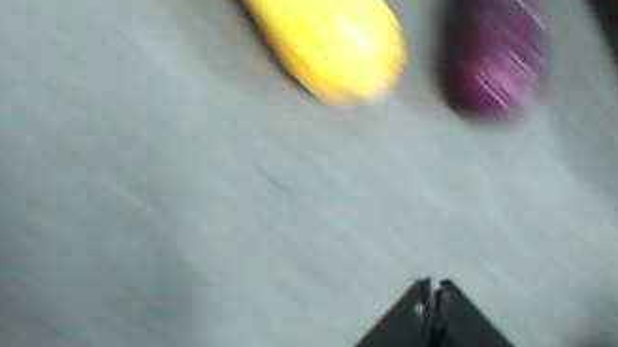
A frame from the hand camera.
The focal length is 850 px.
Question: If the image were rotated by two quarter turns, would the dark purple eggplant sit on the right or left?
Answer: left

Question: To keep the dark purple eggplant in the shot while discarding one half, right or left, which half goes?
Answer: left

